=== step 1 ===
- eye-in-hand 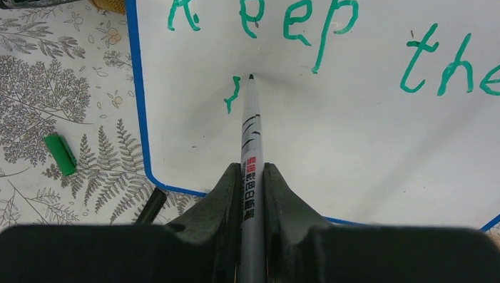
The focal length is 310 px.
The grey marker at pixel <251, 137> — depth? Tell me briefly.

Maybe 14.3 centimetres.

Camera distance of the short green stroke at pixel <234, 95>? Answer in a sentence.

It's about 20.1 centimetres away.

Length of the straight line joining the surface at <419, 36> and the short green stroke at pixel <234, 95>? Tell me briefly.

approx 11.1 centimetres

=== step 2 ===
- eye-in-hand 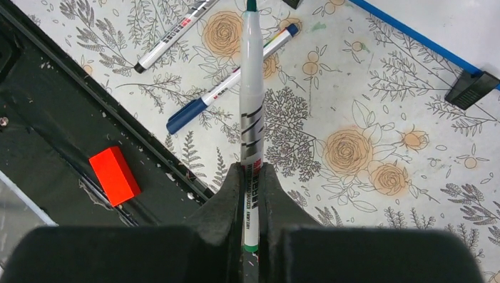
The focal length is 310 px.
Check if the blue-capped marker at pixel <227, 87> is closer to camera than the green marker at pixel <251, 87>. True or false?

false

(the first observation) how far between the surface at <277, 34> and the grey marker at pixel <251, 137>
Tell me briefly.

About 6.5 centimetres, straight-line.

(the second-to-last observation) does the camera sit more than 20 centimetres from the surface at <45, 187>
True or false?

true

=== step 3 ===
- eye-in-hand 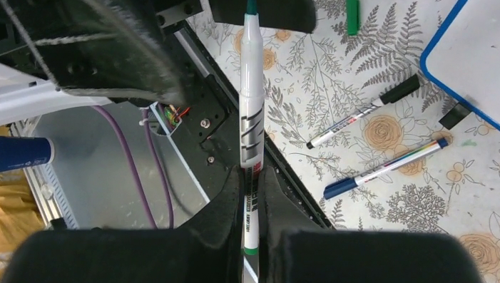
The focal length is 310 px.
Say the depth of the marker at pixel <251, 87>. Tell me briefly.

Looks like 11.6 centimetres.

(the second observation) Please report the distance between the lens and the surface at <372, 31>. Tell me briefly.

About 24.9 centimetres from the camera.

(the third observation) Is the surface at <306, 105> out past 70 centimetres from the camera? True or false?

false

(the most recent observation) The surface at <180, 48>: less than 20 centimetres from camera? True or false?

false

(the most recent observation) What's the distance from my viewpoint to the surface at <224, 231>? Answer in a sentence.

The depth is 7.1 centimetres.

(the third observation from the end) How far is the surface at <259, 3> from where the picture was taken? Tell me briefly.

Looks like 15.9 centimetres.

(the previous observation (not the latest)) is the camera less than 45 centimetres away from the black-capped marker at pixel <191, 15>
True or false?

true

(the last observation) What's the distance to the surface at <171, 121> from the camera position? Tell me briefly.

Estimated at 50.3 centimetres.

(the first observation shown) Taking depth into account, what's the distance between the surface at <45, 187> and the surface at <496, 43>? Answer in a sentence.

I'd say 36.6 centimetres.

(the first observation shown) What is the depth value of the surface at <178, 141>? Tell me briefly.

Depth: 23.7 centimetres.

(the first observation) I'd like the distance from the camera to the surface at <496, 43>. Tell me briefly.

About 15.5 centimetres from the camera.

